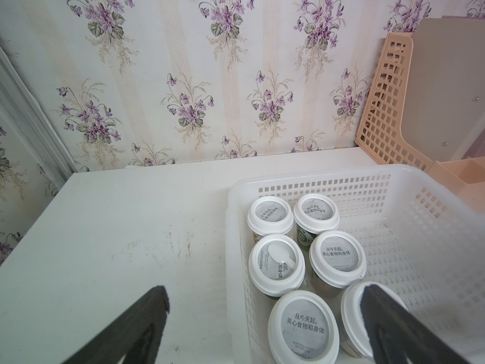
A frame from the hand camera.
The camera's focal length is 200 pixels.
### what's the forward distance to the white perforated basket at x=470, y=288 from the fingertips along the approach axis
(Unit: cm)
Looking down the gripper's axis, the fingertips are behind the white perforated basket at x=470, y=288 by 12.7 cm.

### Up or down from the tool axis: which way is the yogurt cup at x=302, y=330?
For pointing at the yogurt cup at x=302, y=330, the required vertical shift in the gripper frame is down.

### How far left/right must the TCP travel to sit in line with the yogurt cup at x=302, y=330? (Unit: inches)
The side offset from the fingertips to the yogurt cup at x=302, y=330 works out to 1.5 in to the right.

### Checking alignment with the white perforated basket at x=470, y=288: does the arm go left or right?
Relative to the end effector, the white perforated basket at x=470, y=288 falls on the right.

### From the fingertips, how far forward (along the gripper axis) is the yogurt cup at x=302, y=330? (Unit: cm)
Depth-wise, along the approach, the yogurt cup at x=302, y=330 lies in front of the fingers by 5.7 cm.

